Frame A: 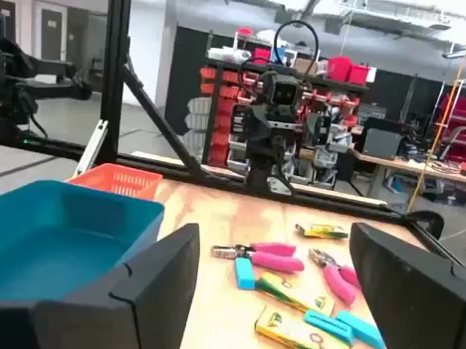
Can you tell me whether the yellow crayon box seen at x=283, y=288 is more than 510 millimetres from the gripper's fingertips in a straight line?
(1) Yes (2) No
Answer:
2
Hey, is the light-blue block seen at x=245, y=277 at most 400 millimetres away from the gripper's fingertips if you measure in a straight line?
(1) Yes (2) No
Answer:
1
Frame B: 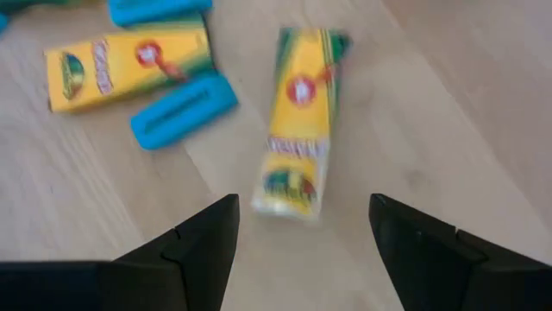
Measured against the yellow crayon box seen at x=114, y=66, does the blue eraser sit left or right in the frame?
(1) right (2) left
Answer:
1
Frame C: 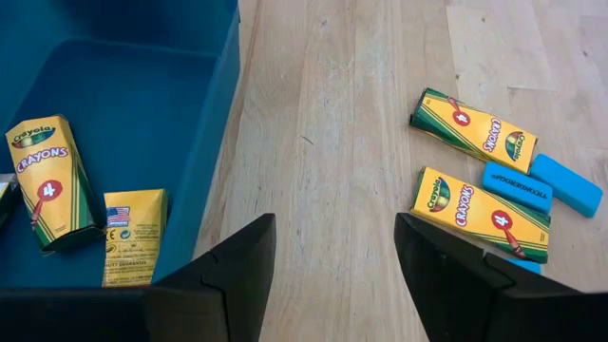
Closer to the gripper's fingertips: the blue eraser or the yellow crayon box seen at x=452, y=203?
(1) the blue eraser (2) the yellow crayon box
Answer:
2
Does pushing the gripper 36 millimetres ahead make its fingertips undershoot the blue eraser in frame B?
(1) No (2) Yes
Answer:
2
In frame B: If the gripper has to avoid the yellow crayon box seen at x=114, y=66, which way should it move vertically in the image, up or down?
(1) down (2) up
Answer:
1
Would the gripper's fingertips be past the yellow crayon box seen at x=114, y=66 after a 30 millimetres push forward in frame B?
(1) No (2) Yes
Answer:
1
